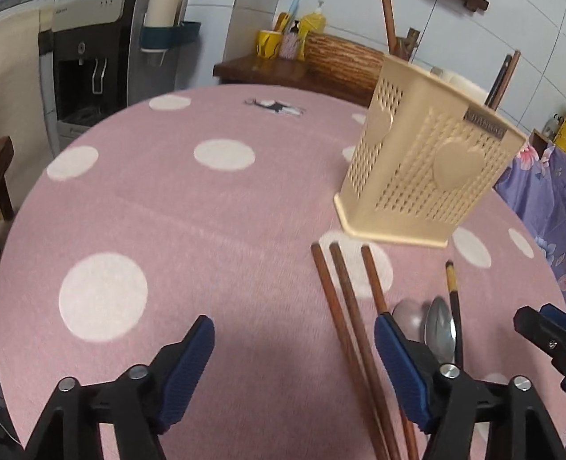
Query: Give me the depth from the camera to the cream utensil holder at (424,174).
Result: About 0.194 meters.
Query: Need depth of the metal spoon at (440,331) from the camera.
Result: About 0.170 meters.
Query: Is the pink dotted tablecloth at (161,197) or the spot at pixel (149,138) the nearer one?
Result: The pink dotted tablecloth at (161,197).
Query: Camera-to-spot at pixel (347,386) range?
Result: About 0.143 meters.
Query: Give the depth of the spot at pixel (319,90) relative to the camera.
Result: About 0.645 meters.
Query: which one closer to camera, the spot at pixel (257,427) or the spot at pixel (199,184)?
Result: The spot at pixel (257,427).
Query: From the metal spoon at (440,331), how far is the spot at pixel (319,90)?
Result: About 0.651 meters.
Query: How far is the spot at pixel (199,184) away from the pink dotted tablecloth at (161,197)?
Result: About 0.040 meters.
